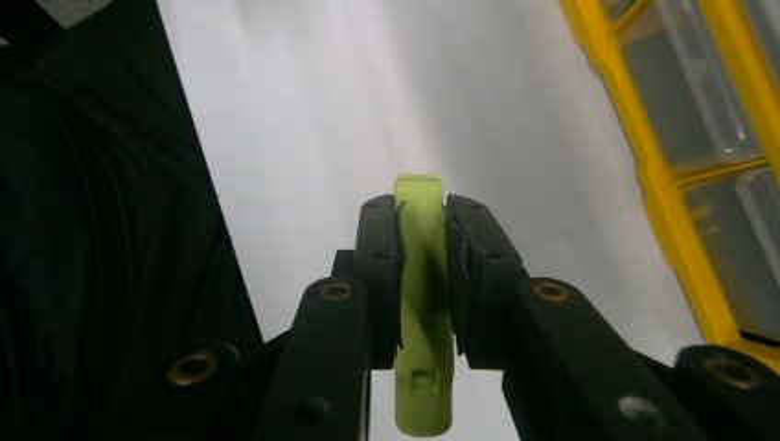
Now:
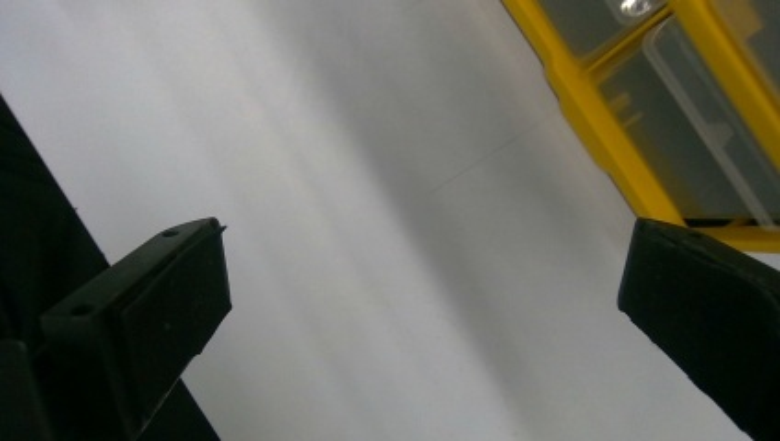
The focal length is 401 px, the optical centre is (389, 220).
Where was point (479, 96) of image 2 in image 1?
[573, 177]
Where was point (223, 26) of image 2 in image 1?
[371, 73]
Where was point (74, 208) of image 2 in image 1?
[220, 194]
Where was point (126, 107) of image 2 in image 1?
[279, 122]
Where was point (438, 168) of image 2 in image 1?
[524, 230]
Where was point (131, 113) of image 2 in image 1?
[282, 128]
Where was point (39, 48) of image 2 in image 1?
[225, 63]
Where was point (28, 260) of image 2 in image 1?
[164, 223]
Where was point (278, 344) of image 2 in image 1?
hidden
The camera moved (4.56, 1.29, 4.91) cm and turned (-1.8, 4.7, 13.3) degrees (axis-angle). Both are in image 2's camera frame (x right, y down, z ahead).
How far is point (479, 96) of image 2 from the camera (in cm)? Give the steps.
Same point in image 1: (573, 177)
Lens distortion: small
Corrected for the turn = (573, 177) rotated by (1.8, -4.7, -13.3) degrees = (520, 129)
Parallax in x = 520 - 479 = 41 px
Pixels from centre = 520 - 389 = 131 px
Depth = (focal length × move right - pixels from centre × move ahead) / parallax = (401 × 4.56 - 131 × 4.91) / 41 = (1828.56 - 643.21) / 41 = 1185.35 / 41 = 28.9 cm
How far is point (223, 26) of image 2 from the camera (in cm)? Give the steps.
Same point in image 1: (371, 73)
Lens distortion: small
Corrected for the turn = (371, 73) rotated by (1.8, -4.7, -13.3) degrees = (302, 69)
Parallax in x = 302 - 223 = 79 px
Pixels from centre = 302 - 389 = -87 px
Depth = (focal length × move right - pixels from centre × move ahead) / parallax = (401 × 4.56 - (-87) × 4.91) / 79 = (1828.56 - (-427.17)) / 79 = 2255.73 / 79 = 28.6 cm
